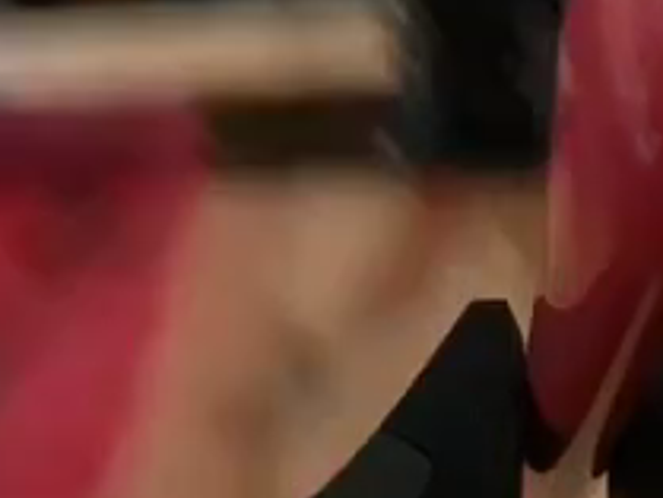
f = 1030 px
Which sits closer to the camera, the spot at (x=477, y=388) or the spot at (x=125, y=312), in this frame?
Answer:
spot at (x=477, y=388)
Which sits closer to the camera, the spot at (x=439, y=477) or the spot at (x=185, y=287), in this frame?
Answer:
spot at (x=439, y=477)
Which sits closer to the camera, the spot at (x=636, y=144) or the spot at (x=4, y=226), in this frame?
Answer:
spot at (x=636, y=144)
